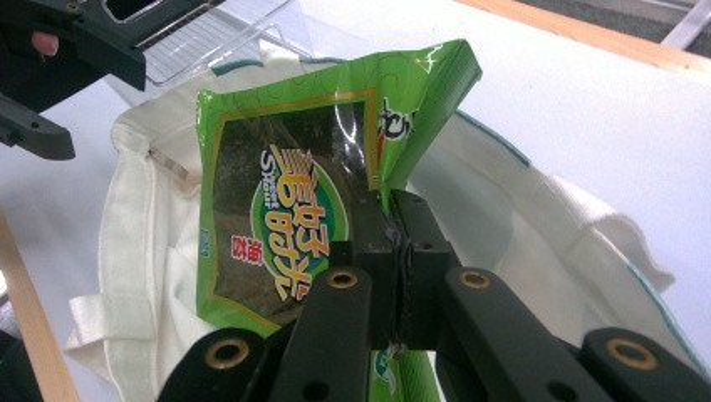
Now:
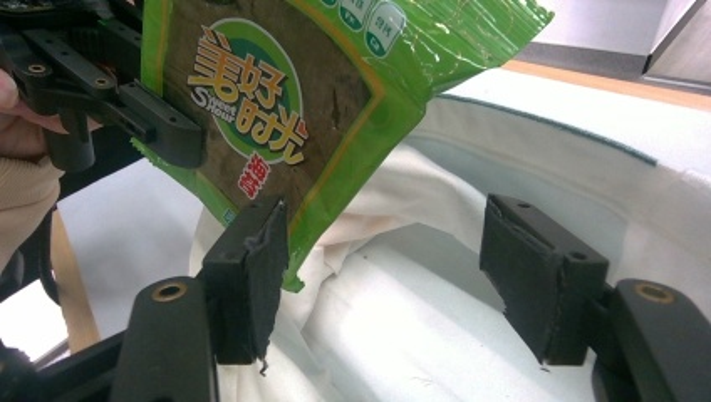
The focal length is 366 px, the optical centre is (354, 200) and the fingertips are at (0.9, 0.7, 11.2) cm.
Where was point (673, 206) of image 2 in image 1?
[539, 203]
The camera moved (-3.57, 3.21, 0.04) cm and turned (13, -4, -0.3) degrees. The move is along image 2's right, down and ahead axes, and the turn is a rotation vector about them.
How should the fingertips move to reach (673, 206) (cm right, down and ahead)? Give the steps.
Match in image 1: (539, 203)
Lens distortion: small
Corrected for the turn = (539, 203) rotated by (-13, 4, 0.3) degrees = (578, 291)
Shift in x = 578 - 673 = -95 px
Pixels from centre = 578 - 354 = 224 px
Depth = (focal length * move right - pixels from centre * move ahead) / shift = (366 * (-3.57) - 224 * 0.04) / (-95) = (-1306.62 - 8.96) / (-95) = -1315.58 / (-95) = 13.8 cm
Right of the camera = (x - centre x) * depth / focal length = (673 - 354) * 13.8 / 366 = 12.0 cm
Down from the camera = (y - centre y) * depth / focal length = (206 - 200) * 13.8 / 366 = 0.2 cm
From the fingertips = (right, down, depth) - fingertips = (12.0, 0.2, 13.8) - (0.9, 0.7, 11.2) = (11.1, -0.5, 2.6) cm
Between the fingers? no
